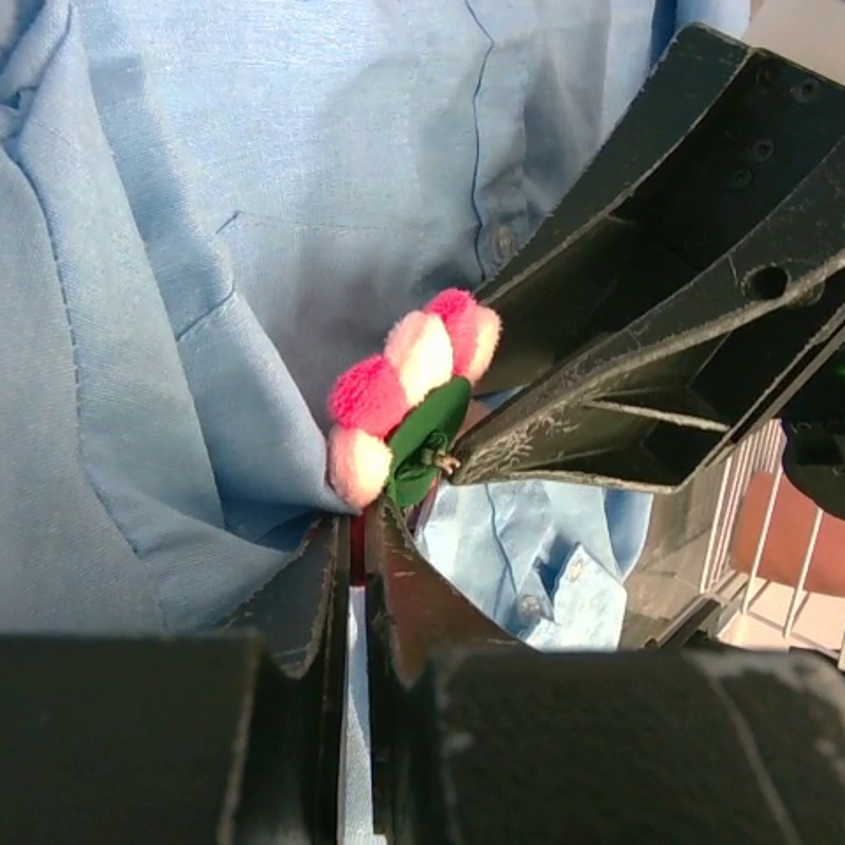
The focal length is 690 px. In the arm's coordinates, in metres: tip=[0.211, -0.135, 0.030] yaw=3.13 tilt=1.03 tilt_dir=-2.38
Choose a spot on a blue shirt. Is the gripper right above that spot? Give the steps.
Blue shirt: at (58, 264)
Where the gripper would land: (332, 503)
Error right in the image ≈ -0.056 m
Error up in the image ≈ 0.052 m
Image right, in the arm's axes = (cos(yaw), sin(yaw)) = (cos(3.13), sin(3.13)) = (-1.000, 0.012)
Image up, in the arm's axes = (-sin(yaw), cos(yaw)) = (-0.012, -1.000)
Move = error right · image right + error up · image up = -0.056 · (-1.000, 0.012) + 0.052 · (-0.012, -1.000) = (0.055, -0.053) m
Goal = tip + move = (0.211, -0.135) + (0.055, -0.053) = (0.266, -0.188) m
Distance to move = √(0.055² + (-0.053)²) = 0.076 m
Lined up (within 0.02 m)? 0.076 ≥ 0.02, so no
